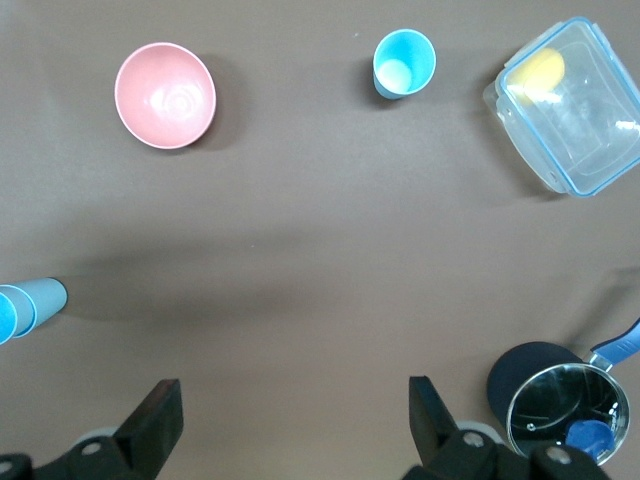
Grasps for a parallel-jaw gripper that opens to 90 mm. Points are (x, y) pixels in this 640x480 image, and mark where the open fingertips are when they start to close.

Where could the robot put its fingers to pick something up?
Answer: [[377, 97], [390, 81]]

